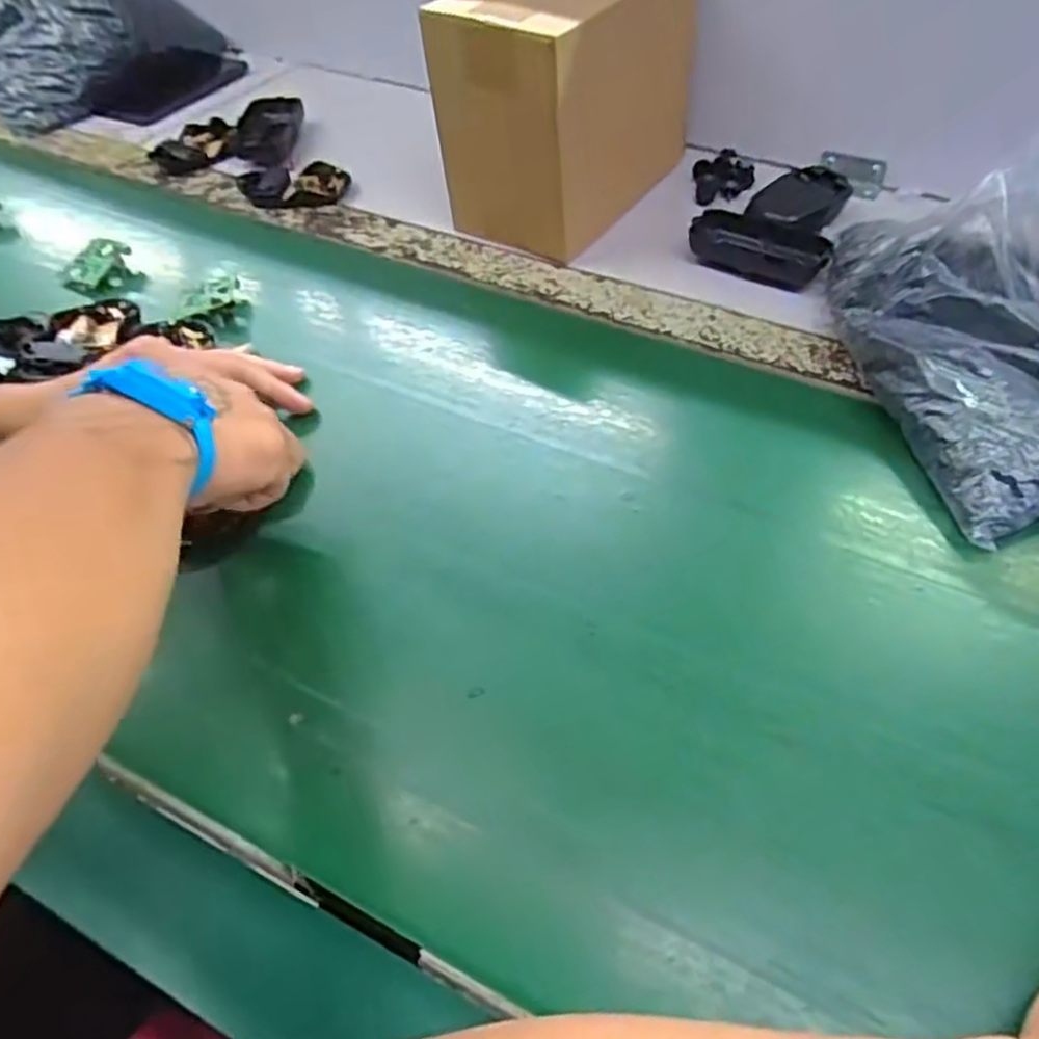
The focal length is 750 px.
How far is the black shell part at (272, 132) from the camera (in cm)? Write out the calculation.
Edge pixels: (235, 129), (301, 129)
Actual size ~ 6.6 cm
Size in pixels = 301 - 235 = 66 px
Depth = focal length * actual size / size in pixels = 750 * 6.6 / 66 = 75.0 cm
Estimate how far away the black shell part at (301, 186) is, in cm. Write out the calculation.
Edge pixels: (242, 194), (351, 177)
Actual size ~ 9.9 cm
Size in pixels = sqrt((351 - 242)**2 + (194 - 177)**2) = 110 px
Depth = focal length * actual size / size in pixels = 750 * 9.9 / 110 = 67.5 cm
